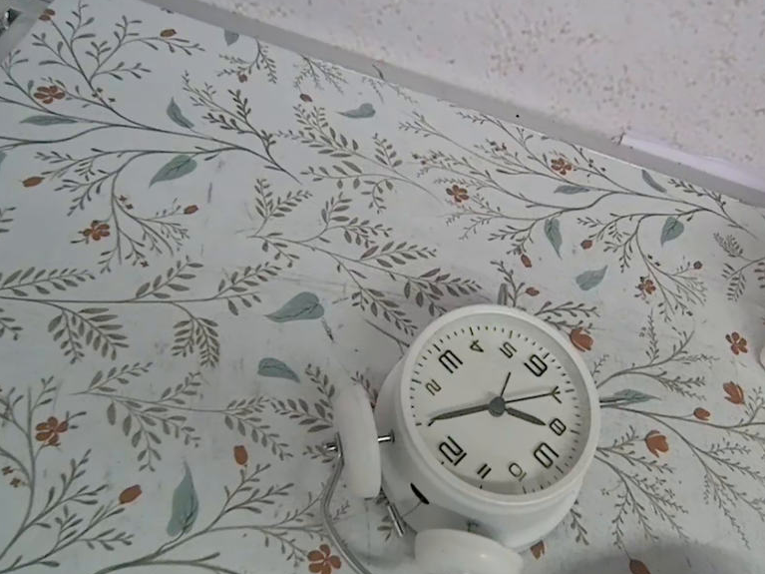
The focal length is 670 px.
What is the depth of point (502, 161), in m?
0.477
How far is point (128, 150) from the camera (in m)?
0.397
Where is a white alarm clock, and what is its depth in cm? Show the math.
Location: (474, 443)
Edges: (394, 519), (572, 349)
Span in the image = sqrt((572 - 394)^2 + (519 - 349)^2) = 246 px
Physical span: about 11.7 cm
Distance = focal length * physical span / span in the image = 670 * 11.7 / 246 = 31.9 cm
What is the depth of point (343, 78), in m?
0.477
